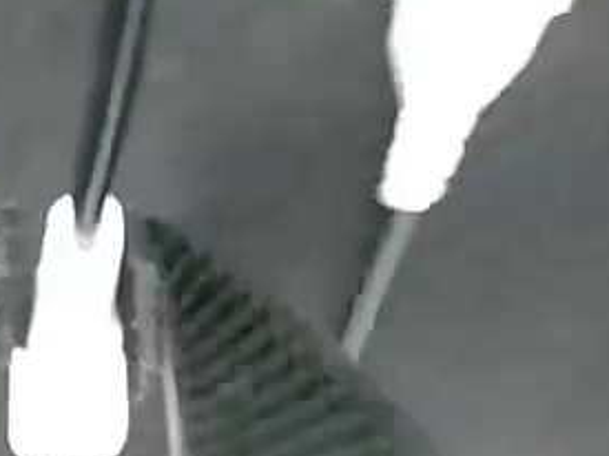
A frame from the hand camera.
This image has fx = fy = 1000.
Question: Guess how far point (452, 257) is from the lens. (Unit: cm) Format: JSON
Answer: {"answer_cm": 19.2}

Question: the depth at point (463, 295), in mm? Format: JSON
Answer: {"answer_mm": 196}

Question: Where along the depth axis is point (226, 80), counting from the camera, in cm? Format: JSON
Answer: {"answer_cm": 16.8}

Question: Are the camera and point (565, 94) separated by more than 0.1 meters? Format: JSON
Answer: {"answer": true}

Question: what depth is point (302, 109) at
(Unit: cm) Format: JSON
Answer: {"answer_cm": 17.3}

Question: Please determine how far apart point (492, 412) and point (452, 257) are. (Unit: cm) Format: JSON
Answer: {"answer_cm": 3.5}

